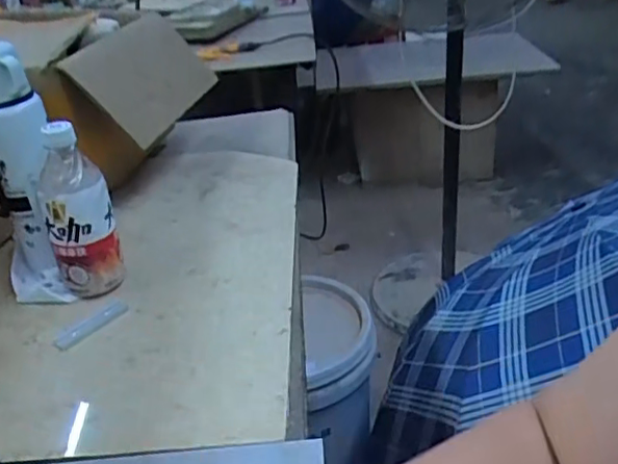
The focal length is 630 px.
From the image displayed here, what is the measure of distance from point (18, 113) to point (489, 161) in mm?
1961

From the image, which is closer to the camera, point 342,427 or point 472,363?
point 472,363

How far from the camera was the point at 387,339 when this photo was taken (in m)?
1.584

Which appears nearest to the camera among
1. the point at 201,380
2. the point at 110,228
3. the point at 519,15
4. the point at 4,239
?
the point at 201,380

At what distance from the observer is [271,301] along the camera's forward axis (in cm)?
64.7

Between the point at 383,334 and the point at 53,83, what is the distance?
105.5 cm

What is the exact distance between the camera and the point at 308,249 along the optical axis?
6.391 feet

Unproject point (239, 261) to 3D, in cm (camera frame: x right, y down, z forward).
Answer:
(-7.8, 3.3, 70.7)

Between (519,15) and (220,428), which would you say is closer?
(220,428)

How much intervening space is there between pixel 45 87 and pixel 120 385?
421 millimetres

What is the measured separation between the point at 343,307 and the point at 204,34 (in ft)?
3.709

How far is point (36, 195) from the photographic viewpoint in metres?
0.669

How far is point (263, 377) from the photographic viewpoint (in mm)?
556

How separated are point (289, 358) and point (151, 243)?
0.903 ft

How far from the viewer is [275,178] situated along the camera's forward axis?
87.6 centimetres

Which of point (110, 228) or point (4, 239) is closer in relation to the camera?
point (110, 228)

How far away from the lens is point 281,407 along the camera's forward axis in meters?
0.529

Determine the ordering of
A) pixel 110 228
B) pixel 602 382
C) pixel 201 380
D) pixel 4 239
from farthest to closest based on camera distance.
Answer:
pixel 4 239 → pixel 110 228 → pixel 201 380 → pixel 602 382

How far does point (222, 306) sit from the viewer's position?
64.9 centimetres

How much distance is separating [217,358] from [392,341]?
105.5 cm

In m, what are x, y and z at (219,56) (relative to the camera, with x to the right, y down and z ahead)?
(-0.241, -0.470, 1.683)

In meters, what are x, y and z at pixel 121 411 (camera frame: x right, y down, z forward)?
(-0.160, 0.153, 0.534)

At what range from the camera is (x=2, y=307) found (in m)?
0.689
